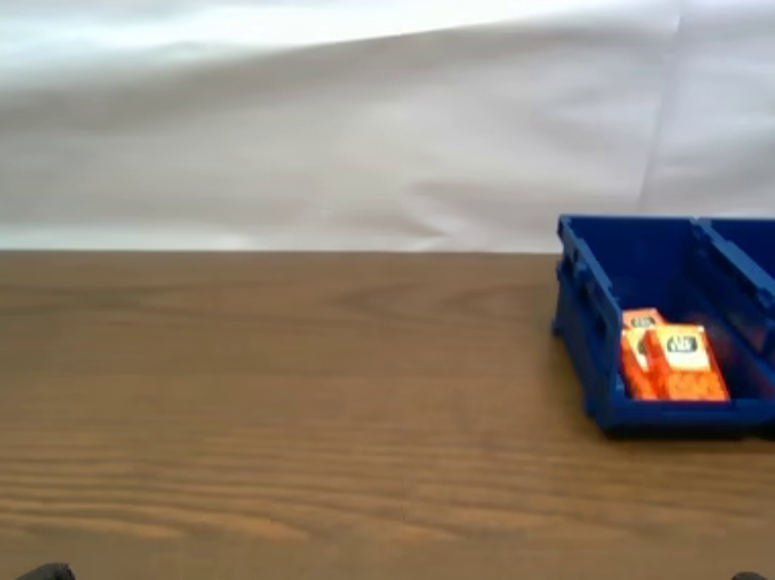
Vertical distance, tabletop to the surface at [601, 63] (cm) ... 16
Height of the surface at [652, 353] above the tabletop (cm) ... 4
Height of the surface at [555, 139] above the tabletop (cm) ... 11
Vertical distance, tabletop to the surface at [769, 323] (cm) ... 7
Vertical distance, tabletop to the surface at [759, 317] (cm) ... 6
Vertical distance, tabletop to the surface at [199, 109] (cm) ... 13
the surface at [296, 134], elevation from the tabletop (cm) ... 11
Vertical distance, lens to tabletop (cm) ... 24
